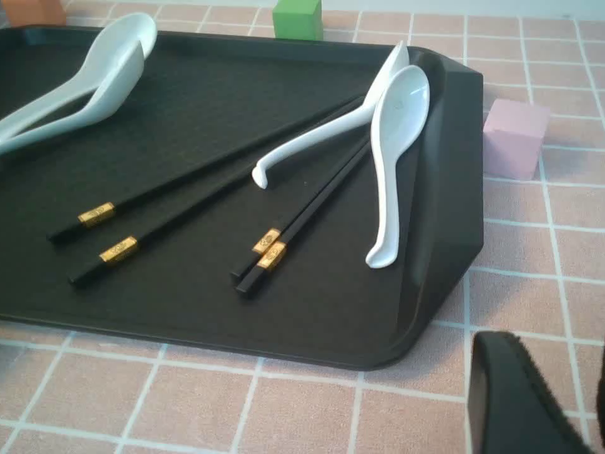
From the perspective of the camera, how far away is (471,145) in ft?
1.097

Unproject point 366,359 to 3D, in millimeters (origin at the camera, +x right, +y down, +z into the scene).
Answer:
(29, 61, 261)

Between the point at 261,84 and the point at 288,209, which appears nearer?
the point at 288,209

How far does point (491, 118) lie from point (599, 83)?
0.148 meters

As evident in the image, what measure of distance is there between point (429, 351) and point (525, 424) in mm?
203

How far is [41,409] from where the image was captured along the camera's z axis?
263 millimetres

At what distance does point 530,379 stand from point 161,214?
0.287 metres

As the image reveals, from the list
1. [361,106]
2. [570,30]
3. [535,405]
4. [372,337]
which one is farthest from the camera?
[570,30]

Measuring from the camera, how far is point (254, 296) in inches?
11.80

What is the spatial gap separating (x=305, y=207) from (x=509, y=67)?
23.9 centimetres

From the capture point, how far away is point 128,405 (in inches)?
10.33

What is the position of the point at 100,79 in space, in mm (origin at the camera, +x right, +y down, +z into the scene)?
(-154, -113, 443)

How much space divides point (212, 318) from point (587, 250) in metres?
0.210

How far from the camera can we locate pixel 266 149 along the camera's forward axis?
0.392 metres

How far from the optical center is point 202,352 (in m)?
0.280

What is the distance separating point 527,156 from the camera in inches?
13.86

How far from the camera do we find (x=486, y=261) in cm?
31.4

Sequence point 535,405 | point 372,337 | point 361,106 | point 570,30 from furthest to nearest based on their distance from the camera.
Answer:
point 570,30, point 361,106, point 372,337, point 535,405

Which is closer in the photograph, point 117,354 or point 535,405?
point 535,405

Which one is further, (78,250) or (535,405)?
(78,250)

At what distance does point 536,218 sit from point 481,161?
0.166ft

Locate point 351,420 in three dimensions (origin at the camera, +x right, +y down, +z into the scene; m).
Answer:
(0.022, 0.085, 0.250)

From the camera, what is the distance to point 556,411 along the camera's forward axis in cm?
8.1
